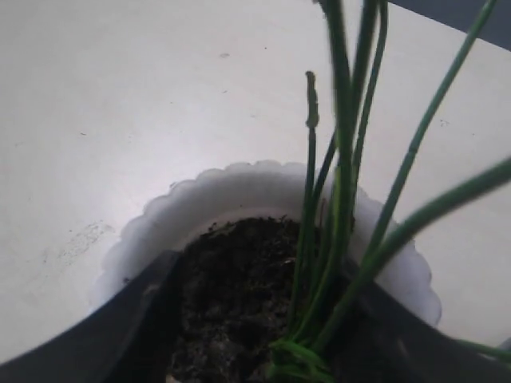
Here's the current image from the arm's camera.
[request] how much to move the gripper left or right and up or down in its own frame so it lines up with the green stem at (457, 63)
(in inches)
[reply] Right: 6.8 inches, up: 1.7 inches.
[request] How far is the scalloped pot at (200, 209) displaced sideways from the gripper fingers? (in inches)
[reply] Left: 0.9 inches.
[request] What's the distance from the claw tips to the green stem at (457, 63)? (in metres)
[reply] About 0.298 metres.
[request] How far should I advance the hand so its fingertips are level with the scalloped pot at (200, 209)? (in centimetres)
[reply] About 5.8 centimetres.
